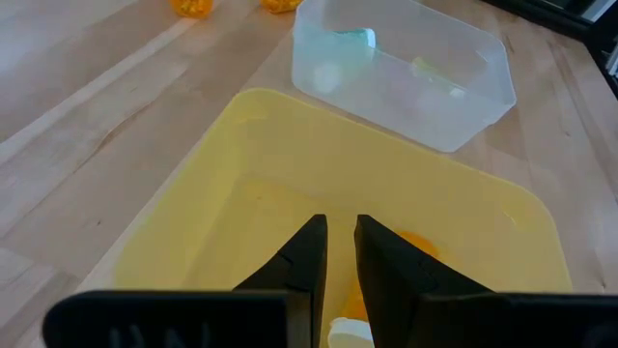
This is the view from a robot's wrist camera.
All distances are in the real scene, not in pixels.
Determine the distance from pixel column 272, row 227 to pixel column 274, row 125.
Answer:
approximately 0.07 metres
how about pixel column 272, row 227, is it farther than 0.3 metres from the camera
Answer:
no
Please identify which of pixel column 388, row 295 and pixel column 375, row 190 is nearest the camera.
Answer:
pixel column 388, row 295
